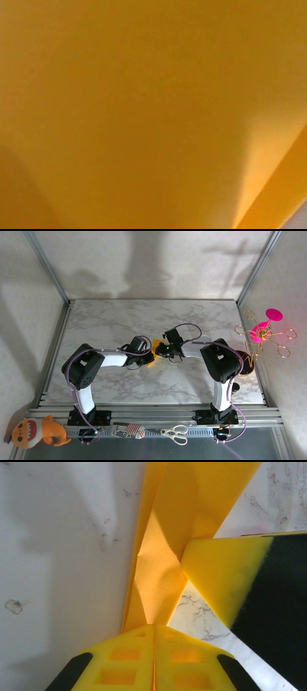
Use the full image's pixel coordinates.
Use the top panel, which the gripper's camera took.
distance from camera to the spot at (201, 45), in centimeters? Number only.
7.3
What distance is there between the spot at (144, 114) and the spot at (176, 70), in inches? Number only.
0.3
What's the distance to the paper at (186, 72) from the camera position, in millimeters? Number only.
74
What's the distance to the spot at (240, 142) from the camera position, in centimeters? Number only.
7.1
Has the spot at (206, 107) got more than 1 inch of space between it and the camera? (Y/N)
Y
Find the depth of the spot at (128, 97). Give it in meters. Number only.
0.078
